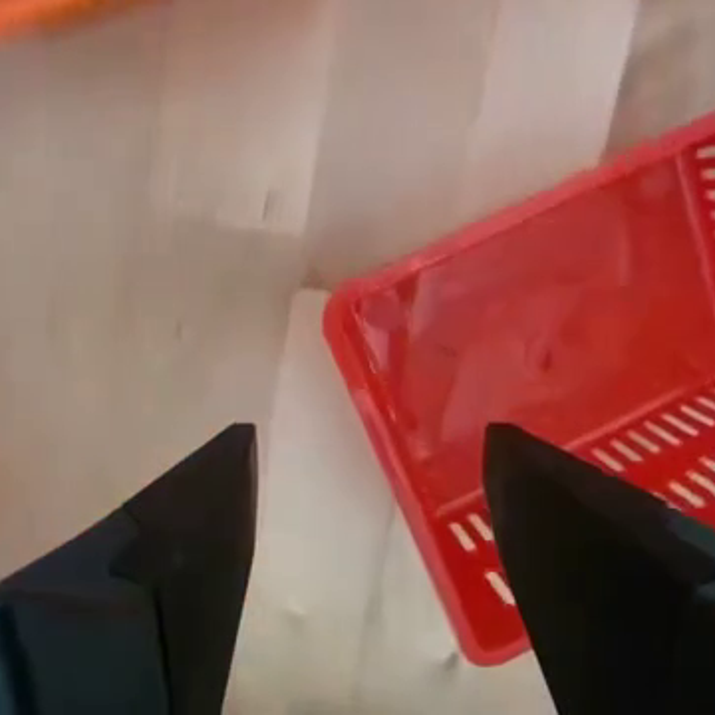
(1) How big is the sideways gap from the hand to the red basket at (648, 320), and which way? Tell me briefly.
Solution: Should be 4.3 in to the right.
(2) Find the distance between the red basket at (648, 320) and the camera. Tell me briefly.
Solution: Depth: 8.6 in.
